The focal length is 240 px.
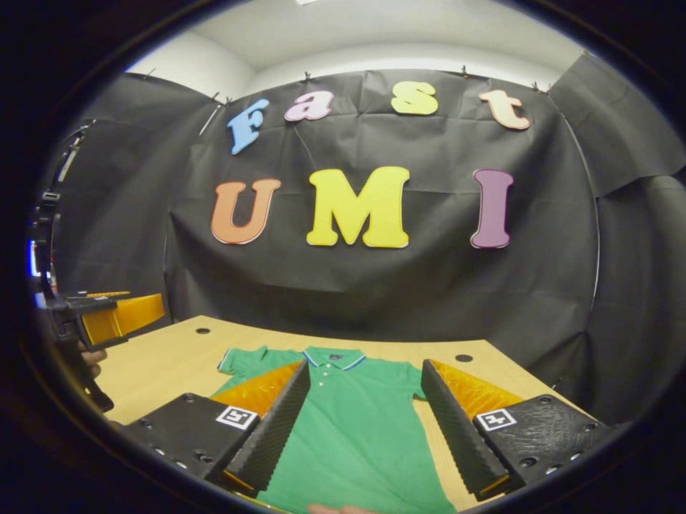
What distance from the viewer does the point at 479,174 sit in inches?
24.29

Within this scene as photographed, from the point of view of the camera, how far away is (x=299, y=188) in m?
0.800

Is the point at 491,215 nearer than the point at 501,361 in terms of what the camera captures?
No

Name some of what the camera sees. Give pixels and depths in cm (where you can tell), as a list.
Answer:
- table [152,365]
- shirt [353,422]: 30.6 cm

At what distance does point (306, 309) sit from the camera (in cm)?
78.6

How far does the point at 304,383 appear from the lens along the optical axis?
13.3 centimetres

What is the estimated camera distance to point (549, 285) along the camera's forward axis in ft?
1.744

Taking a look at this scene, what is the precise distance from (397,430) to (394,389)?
0.135 meters

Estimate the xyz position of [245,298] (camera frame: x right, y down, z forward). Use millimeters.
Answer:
(-385, 180, 821)

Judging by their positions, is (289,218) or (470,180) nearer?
(470,180)

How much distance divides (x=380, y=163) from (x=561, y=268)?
0.784 meters

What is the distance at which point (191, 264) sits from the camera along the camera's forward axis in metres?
0.865

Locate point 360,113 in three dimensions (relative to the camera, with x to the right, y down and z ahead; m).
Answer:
(0.050, -0.666, 0.756)

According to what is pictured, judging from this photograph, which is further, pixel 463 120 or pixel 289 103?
pixel 289 103

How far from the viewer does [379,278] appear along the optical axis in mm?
729

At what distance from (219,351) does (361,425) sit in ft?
1.506

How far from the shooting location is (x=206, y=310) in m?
0.856

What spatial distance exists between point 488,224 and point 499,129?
478 mm
